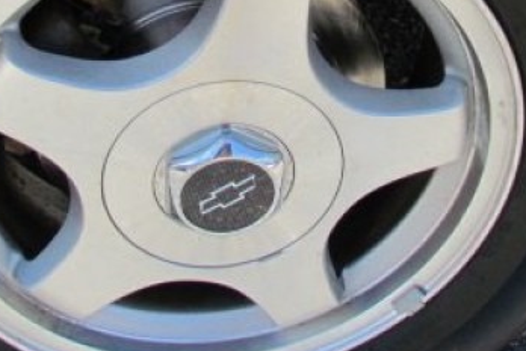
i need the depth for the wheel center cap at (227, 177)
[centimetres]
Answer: 152.9 cm.
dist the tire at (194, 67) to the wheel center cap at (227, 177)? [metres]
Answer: 0.091 m.
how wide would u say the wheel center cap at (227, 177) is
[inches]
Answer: 3.7 in.
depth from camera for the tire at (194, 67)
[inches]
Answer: 58.8 in.
